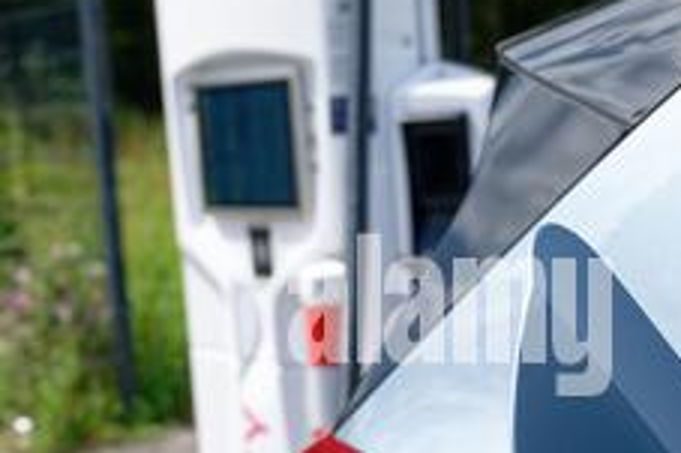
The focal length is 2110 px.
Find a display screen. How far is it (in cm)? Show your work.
Location: (247, 145)
Edges: (241, 82), (256, 208)
Size in pixels = sqrt((256 - 241)^2 + (208 - 82)^2) = 127 px
True size: about 25.0 cm
Depth = focal length * true size / size in pixels = 2110 * 25.0 / 127 = 415.4 cm
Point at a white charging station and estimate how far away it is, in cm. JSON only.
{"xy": [289, 94], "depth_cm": 406.4}
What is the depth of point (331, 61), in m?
4.00
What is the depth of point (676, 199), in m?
2.52
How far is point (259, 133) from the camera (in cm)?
413.6
